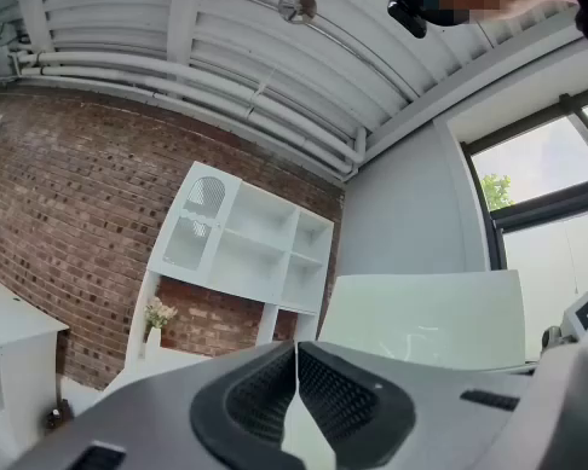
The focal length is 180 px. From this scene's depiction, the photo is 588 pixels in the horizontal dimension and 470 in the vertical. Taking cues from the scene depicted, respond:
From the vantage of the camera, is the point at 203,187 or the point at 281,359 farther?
the point at 203,187

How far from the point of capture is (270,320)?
3.217 feet

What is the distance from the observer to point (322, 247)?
132.3 centimetres

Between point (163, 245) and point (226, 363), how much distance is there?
0.944 m

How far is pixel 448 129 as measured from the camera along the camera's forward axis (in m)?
1.035

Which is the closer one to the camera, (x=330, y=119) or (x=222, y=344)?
(x=222, y=344)

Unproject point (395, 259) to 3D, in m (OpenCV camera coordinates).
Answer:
(0.703, 0.158, 1.162)

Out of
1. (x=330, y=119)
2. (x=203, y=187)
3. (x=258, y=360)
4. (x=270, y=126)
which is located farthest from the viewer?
(x=330, y=119)

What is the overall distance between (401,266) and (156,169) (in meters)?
1.877

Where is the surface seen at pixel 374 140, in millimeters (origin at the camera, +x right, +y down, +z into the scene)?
(764, -924, 1597)

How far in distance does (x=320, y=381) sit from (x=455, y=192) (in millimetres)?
1310

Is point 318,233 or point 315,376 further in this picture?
point 318,233

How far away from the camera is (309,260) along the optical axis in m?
1.181

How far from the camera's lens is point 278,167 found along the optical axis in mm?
1681

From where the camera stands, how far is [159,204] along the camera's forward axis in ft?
3.649

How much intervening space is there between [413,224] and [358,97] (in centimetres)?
121.1

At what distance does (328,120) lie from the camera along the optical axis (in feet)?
5.512

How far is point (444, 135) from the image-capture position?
1.058m

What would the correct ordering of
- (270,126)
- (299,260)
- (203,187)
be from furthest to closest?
(270,126) → (299,260) → (203,187)

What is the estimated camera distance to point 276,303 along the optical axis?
988mm

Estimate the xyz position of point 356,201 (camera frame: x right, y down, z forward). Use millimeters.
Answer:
(621, -347, 1774)

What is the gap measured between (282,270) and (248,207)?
0.549 metres

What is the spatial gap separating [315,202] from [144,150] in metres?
1.536
